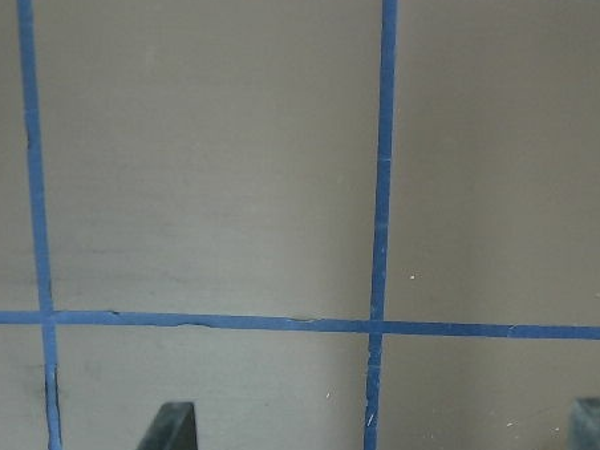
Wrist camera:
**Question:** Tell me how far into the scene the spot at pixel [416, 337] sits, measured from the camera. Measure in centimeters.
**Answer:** I'd estimate 45 centimeters.

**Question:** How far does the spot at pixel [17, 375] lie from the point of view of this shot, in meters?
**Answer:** I'd estimate 0.47 meters.

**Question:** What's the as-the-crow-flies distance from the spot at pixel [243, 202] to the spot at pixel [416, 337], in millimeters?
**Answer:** Around 159 millimeters, point to point.

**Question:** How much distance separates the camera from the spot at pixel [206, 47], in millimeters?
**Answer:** Close to 425 millimeters.

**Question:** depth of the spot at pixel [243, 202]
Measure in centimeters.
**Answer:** Approximately 44 centimeters.

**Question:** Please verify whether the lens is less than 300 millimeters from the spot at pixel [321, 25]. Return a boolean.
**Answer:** False

